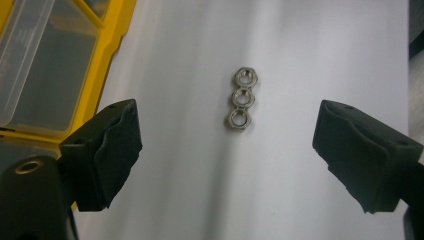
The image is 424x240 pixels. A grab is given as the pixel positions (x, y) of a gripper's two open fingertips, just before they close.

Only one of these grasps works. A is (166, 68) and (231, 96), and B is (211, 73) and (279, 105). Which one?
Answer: B

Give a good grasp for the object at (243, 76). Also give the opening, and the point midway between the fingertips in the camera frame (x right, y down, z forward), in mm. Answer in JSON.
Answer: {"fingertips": [[221, 96], [264, 102]], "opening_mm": 44, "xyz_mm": [31, -21, 220]}

